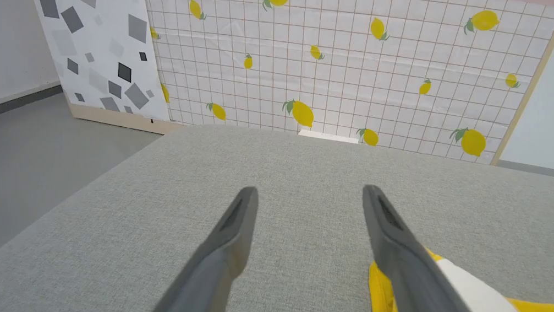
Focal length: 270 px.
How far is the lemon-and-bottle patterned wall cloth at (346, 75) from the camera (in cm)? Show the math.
True size: about 125.3 cm
Edges: (159, 75), (533, 75)
Size in pixels = 533 - 159 = 374 px
Distance from the camera = focal length * true size / size in pixels = 270 * 125.3 / 374 = 90.5 cm
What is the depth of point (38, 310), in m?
0.199
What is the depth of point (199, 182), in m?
0.337
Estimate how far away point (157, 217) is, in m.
0.285
